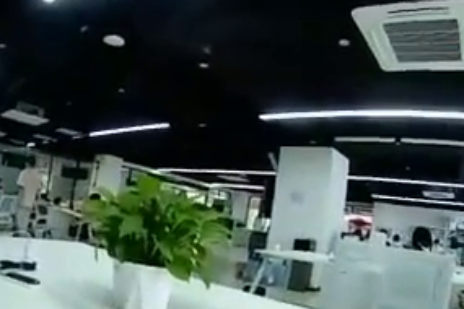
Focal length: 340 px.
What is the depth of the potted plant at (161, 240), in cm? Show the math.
Real size ≈ 27.0 cm
Endpoints: (113, 257), (221, 221)
Apparent size = √((221 − 113)² + (257 − 221)²) = 114 px
Distance = focal length × real size / apparent size = 340 × 27.0 / 114 = 80.5 cm
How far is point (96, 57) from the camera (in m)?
3.622
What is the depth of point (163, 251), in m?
0.747
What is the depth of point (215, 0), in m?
2.451
